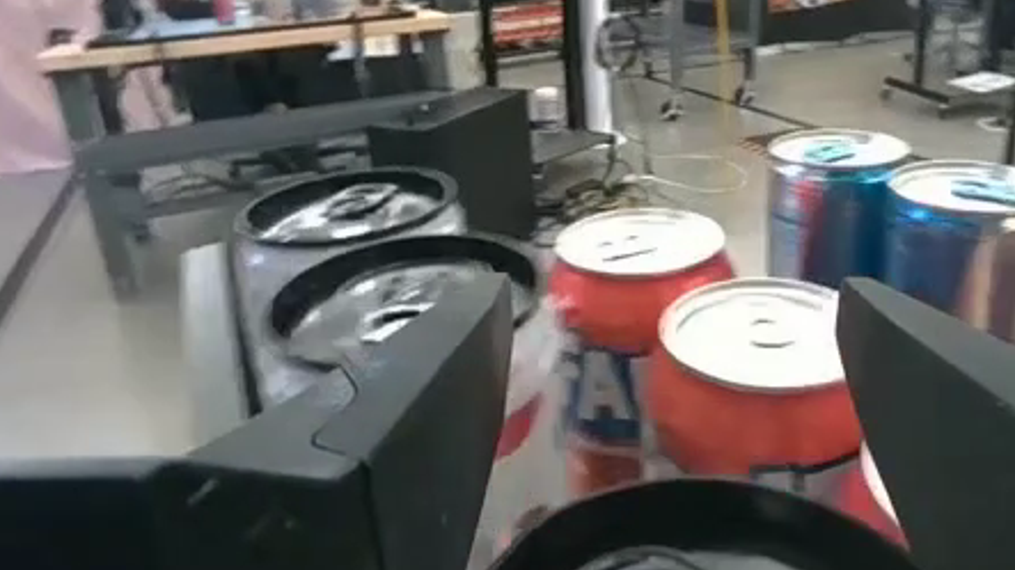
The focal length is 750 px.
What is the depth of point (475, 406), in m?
0.085
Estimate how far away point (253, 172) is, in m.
2.821
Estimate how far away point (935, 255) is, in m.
0.238
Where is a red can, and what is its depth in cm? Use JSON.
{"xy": [635, 252], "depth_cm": 23.7}
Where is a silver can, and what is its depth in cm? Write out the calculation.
Location: (331, 214)
Endpoints: (234, 264), (449, 178)
Size in the image = sqrt((449 - 234)^2 + (264 - 178)^2) = 232 px
Physical size: about 5.7 cm
Depth = focal length * physical size / size in the image = 750 * 5.7 / 232 = 18.4 cm
